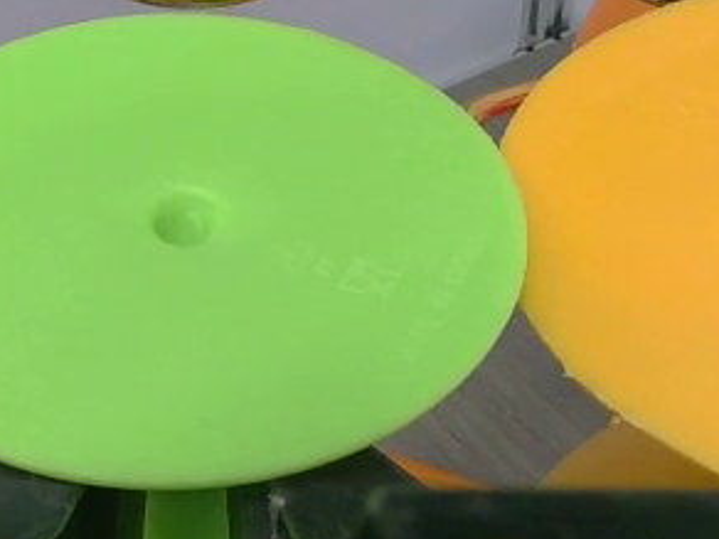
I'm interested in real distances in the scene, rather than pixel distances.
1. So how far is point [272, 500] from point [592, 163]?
Best guess: 5.8 cm.
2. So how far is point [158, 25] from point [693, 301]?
Best guess: 7.2 cm.
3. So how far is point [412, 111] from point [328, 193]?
Best guess: 1.8 cm.
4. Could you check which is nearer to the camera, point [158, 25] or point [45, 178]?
The closer one is point [45, 178].
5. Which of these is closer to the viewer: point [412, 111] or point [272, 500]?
That's point [272, 500].
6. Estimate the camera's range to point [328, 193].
The depth is 10.9 cm.
